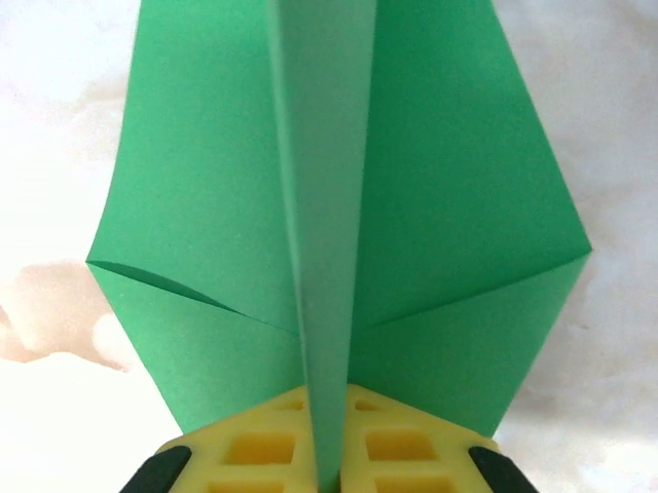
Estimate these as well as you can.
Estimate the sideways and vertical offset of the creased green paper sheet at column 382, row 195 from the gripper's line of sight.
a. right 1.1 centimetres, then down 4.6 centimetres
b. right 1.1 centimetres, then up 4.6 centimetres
b. right 1.1 centimetres, then up 4.6 centimetres
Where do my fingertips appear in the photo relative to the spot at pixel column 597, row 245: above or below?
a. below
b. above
a. below
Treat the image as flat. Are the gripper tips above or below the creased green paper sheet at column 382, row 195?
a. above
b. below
b. below
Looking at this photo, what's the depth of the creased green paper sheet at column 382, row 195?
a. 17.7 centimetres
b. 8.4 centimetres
b. 8.4 centimetres
